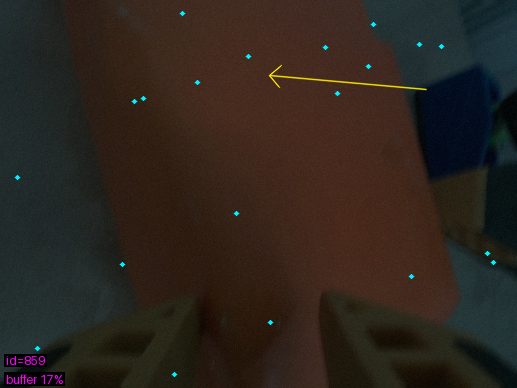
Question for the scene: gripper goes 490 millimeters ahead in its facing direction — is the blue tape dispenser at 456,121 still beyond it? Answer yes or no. No.
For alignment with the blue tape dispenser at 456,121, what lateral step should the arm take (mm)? About 205 millimeters right, I think.
